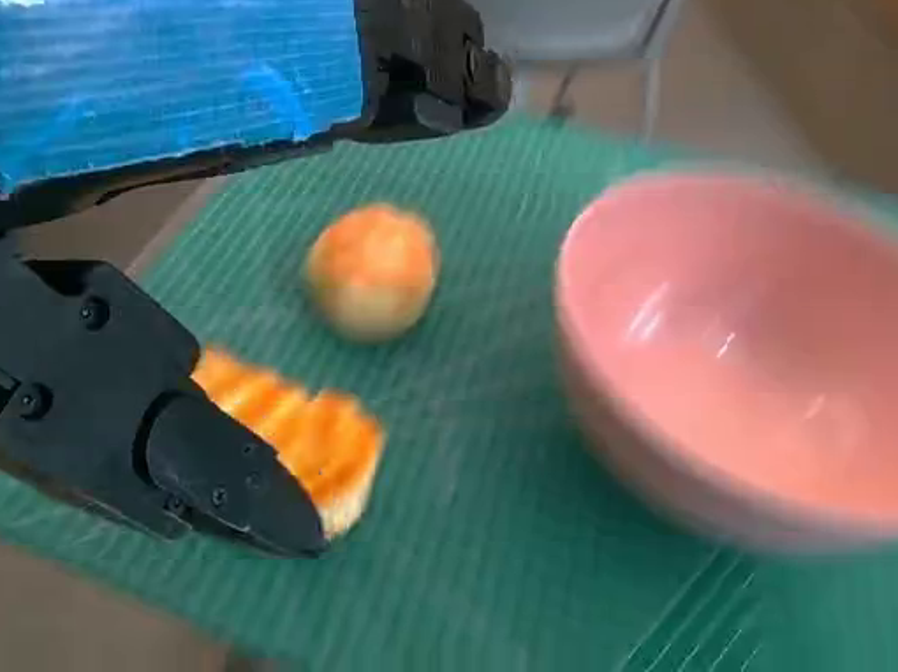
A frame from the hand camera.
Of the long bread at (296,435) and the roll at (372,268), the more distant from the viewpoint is the roll.
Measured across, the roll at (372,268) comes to 3.0 inches.
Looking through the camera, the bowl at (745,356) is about 15.2 inches away.
